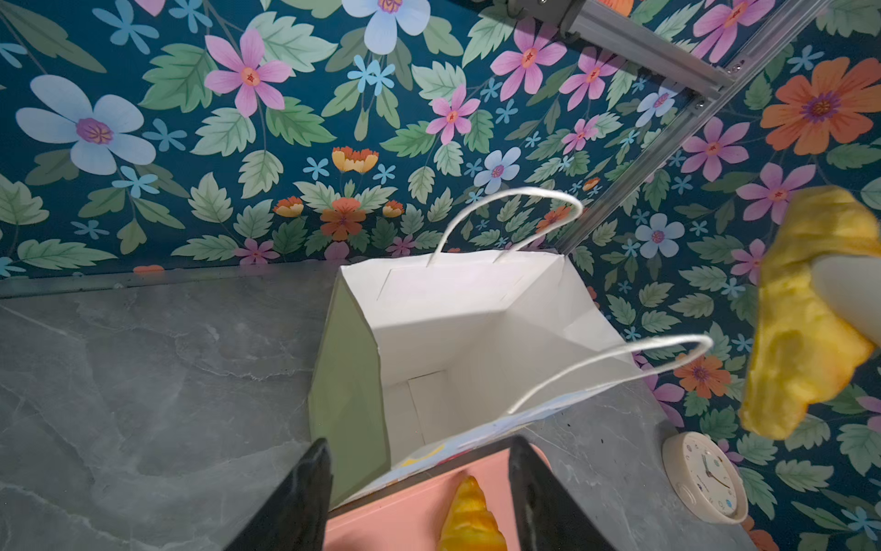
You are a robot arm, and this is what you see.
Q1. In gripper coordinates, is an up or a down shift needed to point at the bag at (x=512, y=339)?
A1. Down

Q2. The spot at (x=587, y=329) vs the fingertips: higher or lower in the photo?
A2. Higher

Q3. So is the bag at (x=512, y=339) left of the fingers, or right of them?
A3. Right

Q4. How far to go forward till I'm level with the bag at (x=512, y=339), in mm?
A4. 209 mm

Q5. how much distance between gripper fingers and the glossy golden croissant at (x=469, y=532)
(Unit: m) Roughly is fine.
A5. 0.32 m

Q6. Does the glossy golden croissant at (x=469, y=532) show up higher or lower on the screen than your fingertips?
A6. Lower

